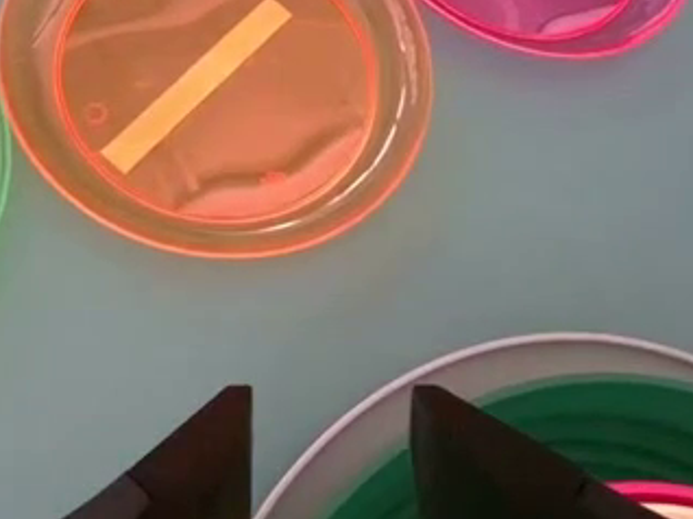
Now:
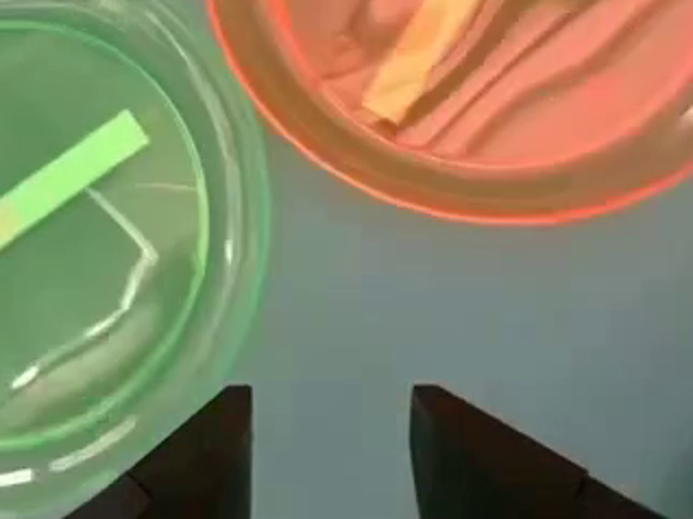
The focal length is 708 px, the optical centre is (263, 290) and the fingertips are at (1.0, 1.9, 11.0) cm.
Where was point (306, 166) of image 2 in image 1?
[47, 188]
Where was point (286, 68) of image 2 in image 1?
[49, 115]
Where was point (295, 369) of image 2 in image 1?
out of view
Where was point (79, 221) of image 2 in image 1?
out of view
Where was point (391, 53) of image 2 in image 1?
[130, 123]
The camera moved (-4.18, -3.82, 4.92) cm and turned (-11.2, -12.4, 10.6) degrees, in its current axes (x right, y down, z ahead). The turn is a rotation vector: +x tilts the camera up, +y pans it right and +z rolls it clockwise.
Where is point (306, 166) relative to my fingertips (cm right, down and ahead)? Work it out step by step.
Match in image 1: (47, 188)
Lens distortion: small
Corrected for the turn = (47, 188) rotated by (11.2, 12.4, -10.6) degrees = (173, 77)
Shift in x = 173 - 306 = -133 px
Pixels from centre = 173 - 263 = -90 px
Depth = (focal length * move right - pixels from centre * move ahead) / shift = (708 * (-4.18) - (-90) * 4.92) / (-133) = (-2959.44 - (-442.8)) / (-133) = -2516.64 / (-133) = 18.9 cm
Right of the camera = (x - centre x) * depth / focal length = (306 - 263) * 18.9 / 708 = 1.1 cm
Down from the camera = (y - centre y) * depth / focal length = (166 - 290) * 18.9 / 708 = -3.3 cm
Offset = (right, down, depth) - fingertips = (1.1, -3.3, 18.9) - (1.0, 1.9, 11.0) = (0.1, -5.2, 7.9) cm
Between the fingers? no
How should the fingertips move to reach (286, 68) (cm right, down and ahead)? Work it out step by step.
Match in image 1: (49, 115)
Lens distortion: small
Corrected for the turn = (49, 115) rotated by (11.2, 12.4, -10.6) degrees = (158, 2)
Shift in x = 158 - 286 = -128 px
Pixels from centre = 158 - 263 = -105 px
Depth = (focal length * move right - pixels from centre * move ahead) / shift = (708 * (-4.18) - (-105) * 4.92) / (-128) = (-2959.44 - (-516.6)) / (-128) = -2442.84 / (-128) = 19.1 cm
Right of the camera = (x - centre x) * depth / focal length = (286 - 263) * 19.1 / 708 = 0.6 cm
Down from the camera = (y - centre y) * depth / focal length = (68 - 290) * 19.1 / 708 = -6.0 cm
Offset = (right, down, depth) - fingertips = (0.6, -6.0, 19.1) - (1.0, 1.9, 11.0) = (-0.4, -7.9, 8.1) cm
Between the fingers? no
